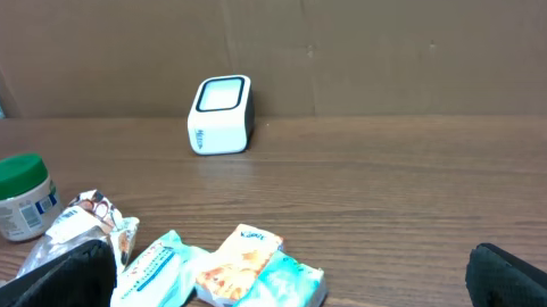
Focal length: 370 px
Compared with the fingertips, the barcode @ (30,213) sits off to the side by 30.4 centimetres to the left.
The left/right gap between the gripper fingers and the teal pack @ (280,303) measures 1.1 centimetres to the left.
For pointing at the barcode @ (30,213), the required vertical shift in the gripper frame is down.
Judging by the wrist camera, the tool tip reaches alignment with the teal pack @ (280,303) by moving down.
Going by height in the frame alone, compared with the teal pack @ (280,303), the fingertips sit higher.
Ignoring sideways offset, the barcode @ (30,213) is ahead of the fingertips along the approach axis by 26.5 centimetres.
